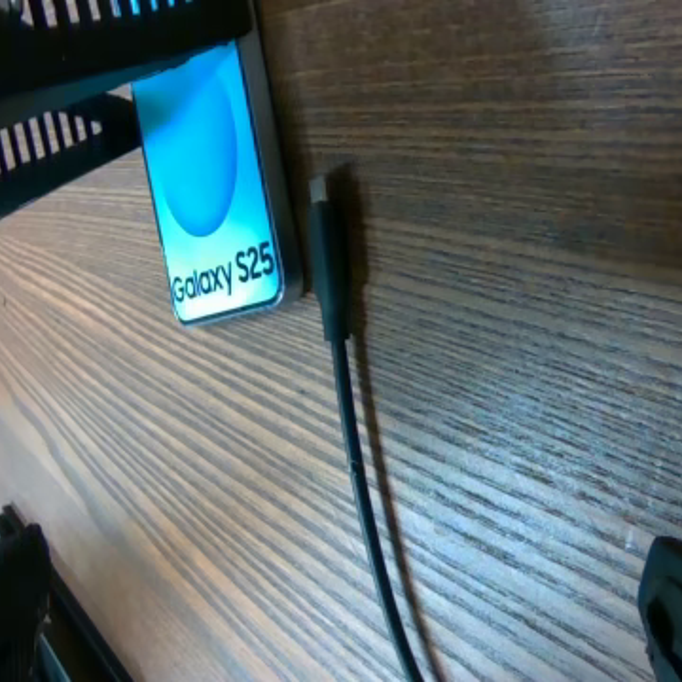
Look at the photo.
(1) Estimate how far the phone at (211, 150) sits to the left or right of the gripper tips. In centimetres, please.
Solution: left 3.9
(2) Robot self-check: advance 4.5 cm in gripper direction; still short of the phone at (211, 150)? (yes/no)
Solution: Yes
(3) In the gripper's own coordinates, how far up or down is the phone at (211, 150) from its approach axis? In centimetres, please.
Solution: up 4.7
